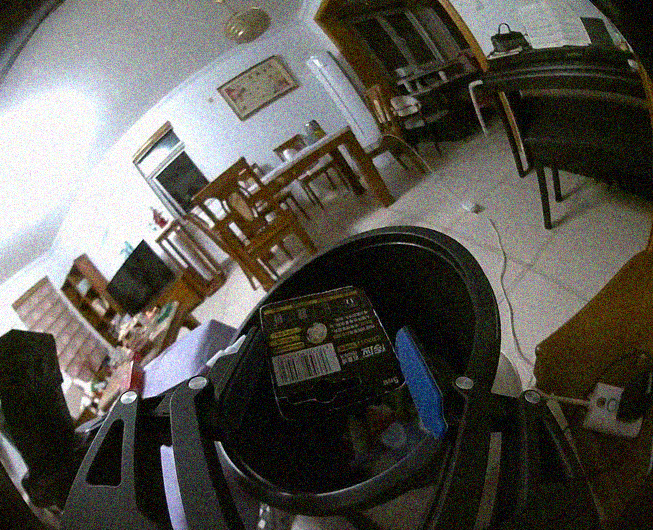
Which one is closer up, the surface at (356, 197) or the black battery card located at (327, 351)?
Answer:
The black battery card located at (327, 351)
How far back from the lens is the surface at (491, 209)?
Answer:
Around 1.26 meters
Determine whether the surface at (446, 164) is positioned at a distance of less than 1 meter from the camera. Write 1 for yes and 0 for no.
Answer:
0
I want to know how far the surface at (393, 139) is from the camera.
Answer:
Around 2.13 meters
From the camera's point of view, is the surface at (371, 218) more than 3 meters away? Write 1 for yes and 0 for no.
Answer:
0
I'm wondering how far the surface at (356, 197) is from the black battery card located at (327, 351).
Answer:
Around 2.69 meters
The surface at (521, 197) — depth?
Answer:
Around 1.16 meters
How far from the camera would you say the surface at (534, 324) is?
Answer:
Around 0.68 meters
